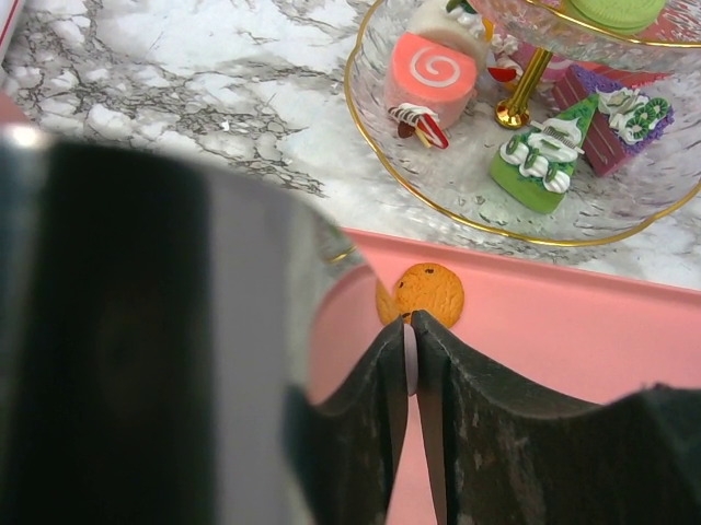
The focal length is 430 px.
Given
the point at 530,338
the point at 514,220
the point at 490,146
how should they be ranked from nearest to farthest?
the point at 530,338 < the point at 514,220 < the point at 490,146

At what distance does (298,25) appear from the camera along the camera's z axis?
34.5 cm

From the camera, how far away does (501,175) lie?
274 mm

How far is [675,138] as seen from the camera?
0.306 meters

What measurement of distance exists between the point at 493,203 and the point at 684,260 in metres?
0.126

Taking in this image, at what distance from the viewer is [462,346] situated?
107mm

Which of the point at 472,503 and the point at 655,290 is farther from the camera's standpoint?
the point at 655,290

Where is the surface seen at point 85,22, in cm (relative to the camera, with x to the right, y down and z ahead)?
(-21.6, -19.6, 34.1)

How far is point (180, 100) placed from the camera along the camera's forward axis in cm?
31.4

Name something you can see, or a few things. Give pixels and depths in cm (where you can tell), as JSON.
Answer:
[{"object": "flat pink tray", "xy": [570, 328], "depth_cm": 25.0}, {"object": "clear glass three-tier stand", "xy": [460, 181]}, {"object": "pink swirl cake", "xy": [433, 77], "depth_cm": 27.5}, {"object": "round biscuit", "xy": [429, 293], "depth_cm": 25.0}, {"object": "green wedge cake", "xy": [537, 164], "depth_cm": 24.7}]

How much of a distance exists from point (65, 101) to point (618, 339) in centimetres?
40.7

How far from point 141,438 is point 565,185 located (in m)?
0.247

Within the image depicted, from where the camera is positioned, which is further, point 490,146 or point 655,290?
point 490,146

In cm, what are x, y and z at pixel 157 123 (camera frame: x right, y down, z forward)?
(-14.1, -10.2, 30.5)

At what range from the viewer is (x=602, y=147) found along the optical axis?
277mm

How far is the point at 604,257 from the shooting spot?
27.2 centimetres

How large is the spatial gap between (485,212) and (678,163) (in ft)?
0.486

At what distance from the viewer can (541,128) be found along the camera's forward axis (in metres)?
0.251
